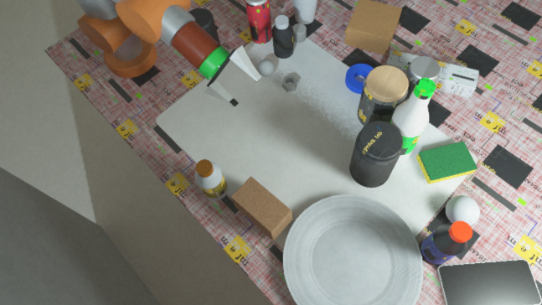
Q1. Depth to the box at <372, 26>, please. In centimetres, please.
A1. 89.1 cm

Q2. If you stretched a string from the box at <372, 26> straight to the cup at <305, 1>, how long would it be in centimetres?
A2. 16.5 cm

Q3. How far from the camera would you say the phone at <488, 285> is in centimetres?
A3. 68.9 cm

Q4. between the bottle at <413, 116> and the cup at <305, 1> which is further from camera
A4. The cup

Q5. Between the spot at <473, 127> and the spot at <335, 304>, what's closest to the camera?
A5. The spot at <335, 304>

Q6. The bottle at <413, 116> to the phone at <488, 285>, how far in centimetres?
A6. 32.1 cm

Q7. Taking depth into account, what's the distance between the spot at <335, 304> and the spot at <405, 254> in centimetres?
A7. 15.3 cm

